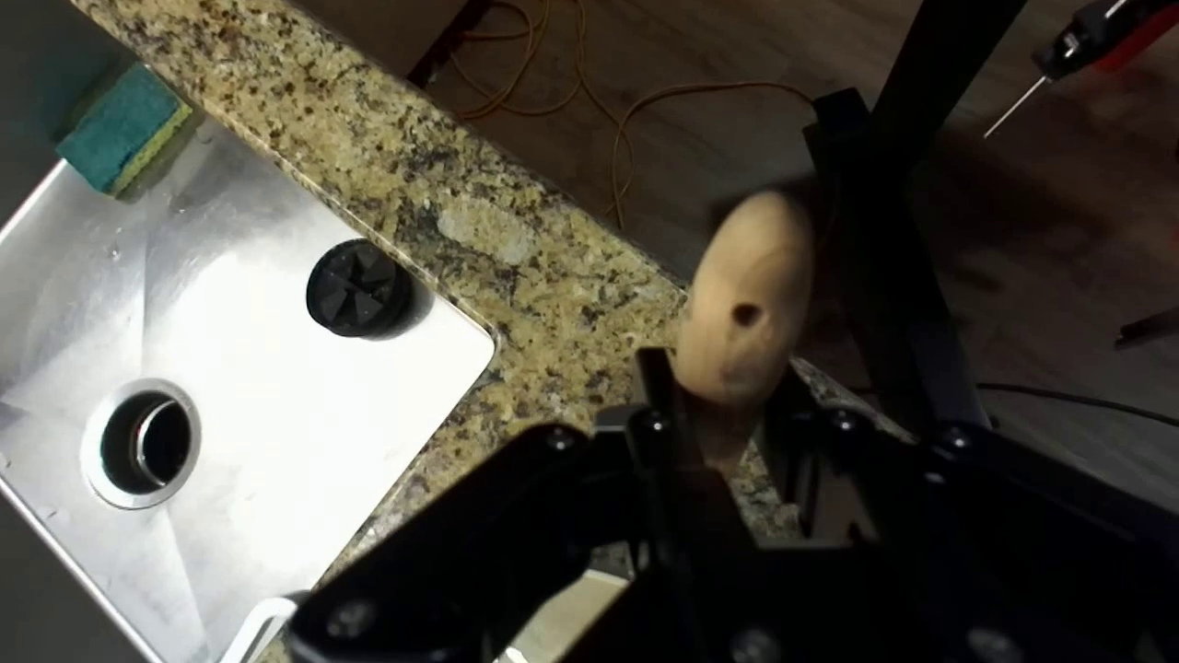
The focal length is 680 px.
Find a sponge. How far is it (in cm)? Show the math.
Pixel: (136, 116)
Opposite edges: (94, 104), (153, 157)
Apparent span = sqrt((153 - 94)**2 + (157 - 104)**2) = 79 px
Actual span ~ 7.4 cm
Depth = focal length * actual span / apparent span = 680 * 7.4 / 79 = 63.7 cm
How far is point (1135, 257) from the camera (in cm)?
111.5
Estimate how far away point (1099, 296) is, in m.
1.114
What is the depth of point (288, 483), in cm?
56.4
